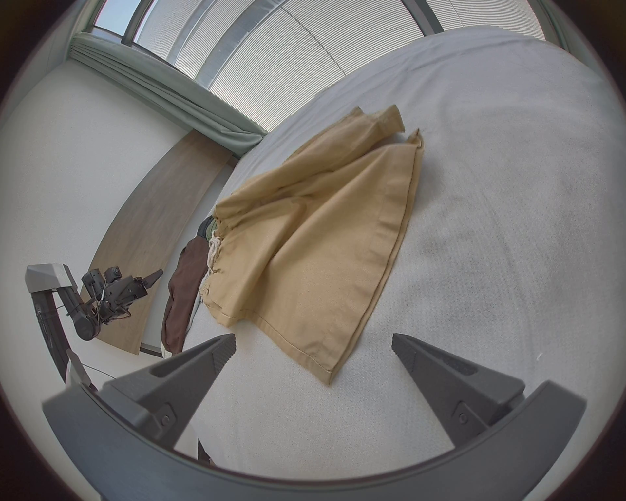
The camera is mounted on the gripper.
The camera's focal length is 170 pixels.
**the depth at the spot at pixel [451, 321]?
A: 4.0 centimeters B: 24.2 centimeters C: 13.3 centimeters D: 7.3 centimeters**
D

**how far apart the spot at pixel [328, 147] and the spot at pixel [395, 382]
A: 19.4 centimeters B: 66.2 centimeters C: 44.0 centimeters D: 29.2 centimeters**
A

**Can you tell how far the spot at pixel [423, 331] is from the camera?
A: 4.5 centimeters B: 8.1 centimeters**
B

